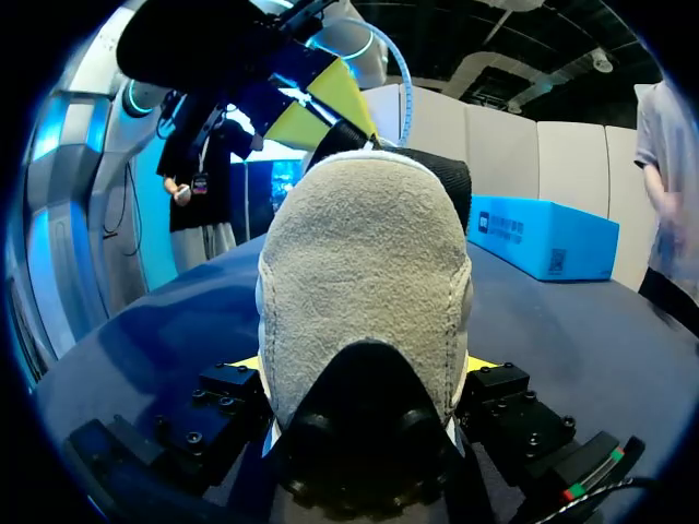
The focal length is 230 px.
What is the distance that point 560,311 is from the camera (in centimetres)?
21.6

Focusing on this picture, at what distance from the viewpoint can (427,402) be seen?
0.06 m

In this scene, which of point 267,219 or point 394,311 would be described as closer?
point 394,311

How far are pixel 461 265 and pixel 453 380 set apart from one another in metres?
0.04

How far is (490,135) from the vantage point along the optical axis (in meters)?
1.62

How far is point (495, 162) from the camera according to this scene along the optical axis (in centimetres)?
168.8

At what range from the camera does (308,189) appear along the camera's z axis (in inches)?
2.73

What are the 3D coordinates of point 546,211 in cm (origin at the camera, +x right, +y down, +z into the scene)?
(31.2, -9.9, 29.5)

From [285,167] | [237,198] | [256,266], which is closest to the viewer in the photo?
[256,266]

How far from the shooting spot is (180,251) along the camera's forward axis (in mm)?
856

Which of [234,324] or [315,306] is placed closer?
[315,306]

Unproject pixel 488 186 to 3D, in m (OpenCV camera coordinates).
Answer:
(1.116, -0.744, 1.763)

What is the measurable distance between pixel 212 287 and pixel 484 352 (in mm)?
339

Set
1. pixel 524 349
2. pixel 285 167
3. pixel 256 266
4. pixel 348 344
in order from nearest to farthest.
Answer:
pixel 348 344
pixel 524 349
pixel 256 266
pixel 285 167

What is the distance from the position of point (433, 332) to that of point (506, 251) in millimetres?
477

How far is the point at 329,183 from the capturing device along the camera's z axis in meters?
0.07

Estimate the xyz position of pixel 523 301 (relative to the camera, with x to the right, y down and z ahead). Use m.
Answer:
(0.212, 0.044, 0.252)

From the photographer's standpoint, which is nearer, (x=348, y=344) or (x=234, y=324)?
(x=348, y=344)

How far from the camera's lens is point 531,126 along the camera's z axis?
4.963ft

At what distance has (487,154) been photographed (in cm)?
168.1

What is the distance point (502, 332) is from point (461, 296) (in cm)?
16.9

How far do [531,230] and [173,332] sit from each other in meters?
0.55

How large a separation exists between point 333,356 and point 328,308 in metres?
0.01
